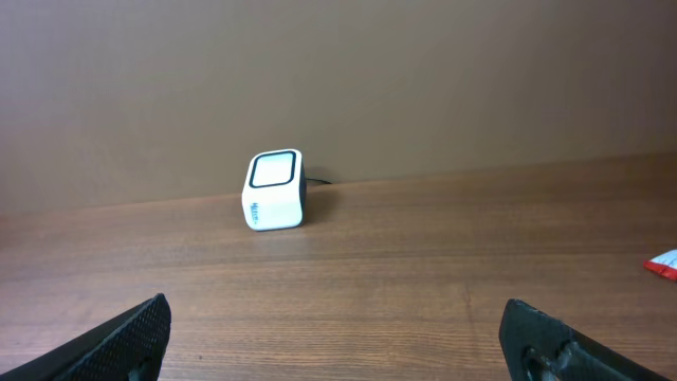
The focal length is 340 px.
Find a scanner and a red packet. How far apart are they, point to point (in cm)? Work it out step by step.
Scanner: at (274, 189), depth ≈ 50.8 cm
Red packet: at (663, 264), depth ≈ 32.3 cm
Gap across the image ≈ 40.8 cm
Depth gap = 50.8 - 32.3 = 18.5 cm
Total distance = sqrt(gap across the image^2 + depth gap^2) = sqrt(40.8^2 + 18.5^2) = 44.8 cm
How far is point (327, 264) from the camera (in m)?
0.42
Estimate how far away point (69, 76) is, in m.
0.61
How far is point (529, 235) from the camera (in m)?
0.41
